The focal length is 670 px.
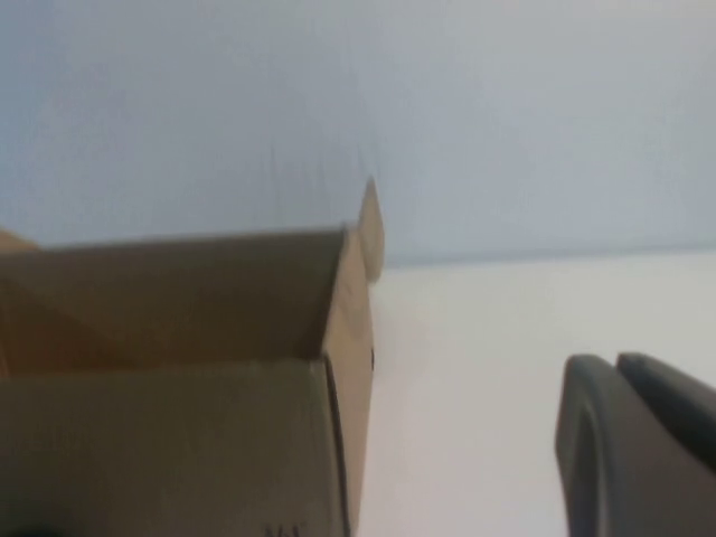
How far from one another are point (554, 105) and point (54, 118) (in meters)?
0.556

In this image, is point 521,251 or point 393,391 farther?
point 521,251

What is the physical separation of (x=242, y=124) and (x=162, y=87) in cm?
9.4

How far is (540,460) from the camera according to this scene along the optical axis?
17.16 inches

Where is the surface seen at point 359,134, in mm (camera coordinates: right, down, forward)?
(13, -158, 751)

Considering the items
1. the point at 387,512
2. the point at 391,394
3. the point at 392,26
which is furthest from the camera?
the point at 392,26

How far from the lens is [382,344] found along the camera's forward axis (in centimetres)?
59.6

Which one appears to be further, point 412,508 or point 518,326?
point 518,326

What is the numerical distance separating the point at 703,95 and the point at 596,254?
19.3cm

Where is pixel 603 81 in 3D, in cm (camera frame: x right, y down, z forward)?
(26.5, -20.3, 70.5)

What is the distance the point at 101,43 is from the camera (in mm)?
735

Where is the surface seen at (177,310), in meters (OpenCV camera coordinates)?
(-0.143, 0.029, 0.564)

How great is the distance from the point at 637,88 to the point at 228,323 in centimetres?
48.4

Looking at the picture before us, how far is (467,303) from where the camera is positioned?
2.154ft

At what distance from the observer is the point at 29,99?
2.515 ft

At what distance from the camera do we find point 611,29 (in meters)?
0.685

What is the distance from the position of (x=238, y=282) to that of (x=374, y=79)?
30.2 cm

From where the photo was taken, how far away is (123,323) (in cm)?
57.2

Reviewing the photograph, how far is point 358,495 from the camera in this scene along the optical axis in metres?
0.397

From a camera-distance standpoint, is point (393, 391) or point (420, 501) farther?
point (393, 391)

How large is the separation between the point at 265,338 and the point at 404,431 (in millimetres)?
154

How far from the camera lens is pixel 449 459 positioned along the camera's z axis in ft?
1.458

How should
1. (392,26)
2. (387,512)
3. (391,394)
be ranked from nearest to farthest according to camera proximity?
(387,512)
(391,394)
(392,26)
